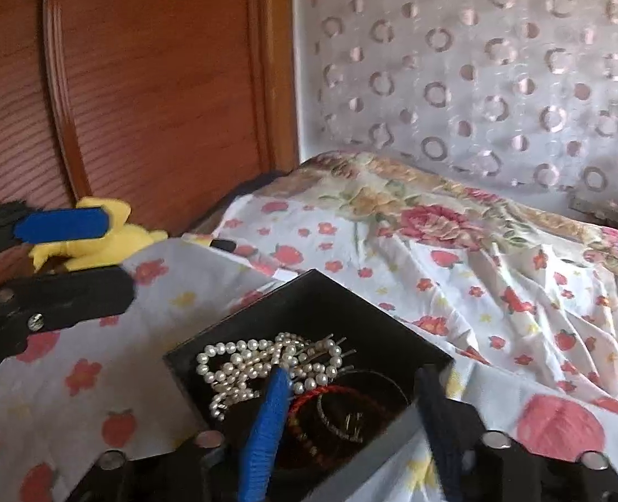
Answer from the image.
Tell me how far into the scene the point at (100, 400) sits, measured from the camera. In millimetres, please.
228 mm.
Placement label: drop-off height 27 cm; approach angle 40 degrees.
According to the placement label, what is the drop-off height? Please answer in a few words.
27 cm
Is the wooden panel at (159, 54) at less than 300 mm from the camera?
No.
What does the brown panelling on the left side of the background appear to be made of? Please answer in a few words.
It appears to be wood.
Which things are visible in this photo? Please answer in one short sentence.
An open dark box of jewellery, floral bedding, a yellow object, brown wooden panelling, a patterned wall and parts of a gripper are visible.
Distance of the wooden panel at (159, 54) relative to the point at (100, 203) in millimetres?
500 mm.
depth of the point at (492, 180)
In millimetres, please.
1692 mm.
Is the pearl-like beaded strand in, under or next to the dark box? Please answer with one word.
In
